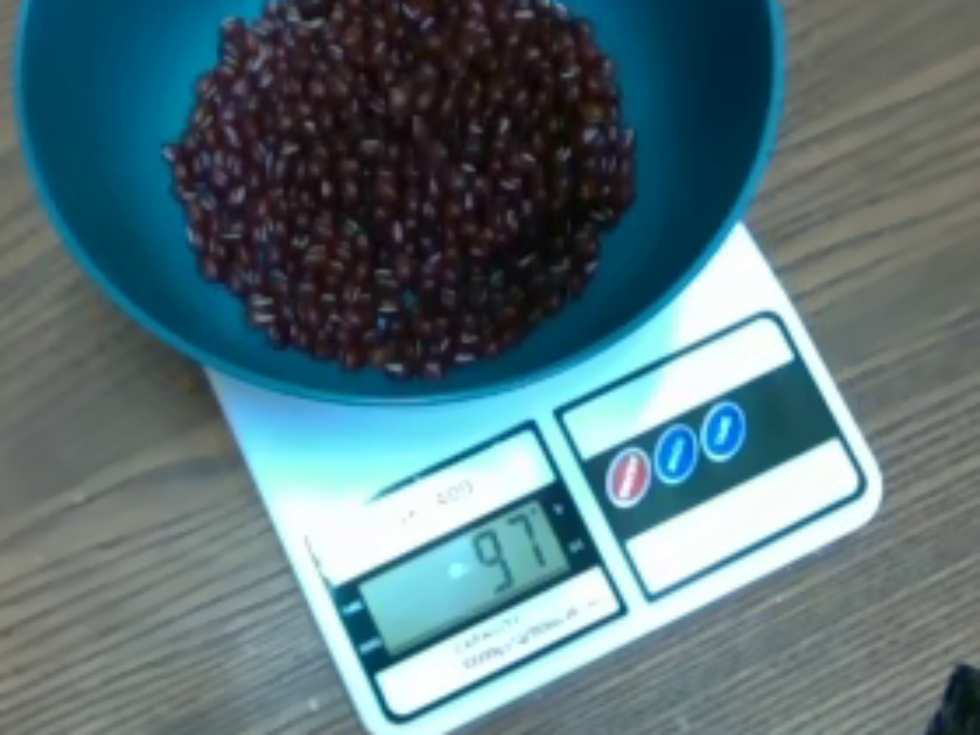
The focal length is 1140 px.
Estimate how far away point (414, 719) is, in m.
0.29
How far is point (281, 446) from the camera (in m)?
0.30
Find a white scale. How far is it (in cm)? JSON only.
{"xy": [512, 526], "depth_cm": 29.8}
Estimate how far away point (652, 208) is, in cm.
29.0
